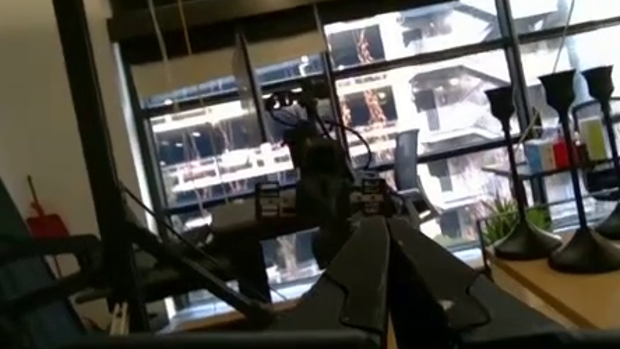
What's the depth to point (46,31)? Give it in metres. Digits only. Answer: 3.728
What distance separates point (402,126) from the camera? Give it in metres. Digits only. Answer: 4.068
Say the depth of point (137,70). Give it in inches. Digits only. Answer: 165.2
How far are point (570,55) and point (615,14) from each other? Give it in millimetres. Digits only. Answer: 544
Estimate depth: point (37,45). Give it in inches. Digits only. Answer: 146.6
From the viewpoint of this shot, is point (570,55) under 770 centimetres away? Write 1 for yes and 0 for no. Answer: 1
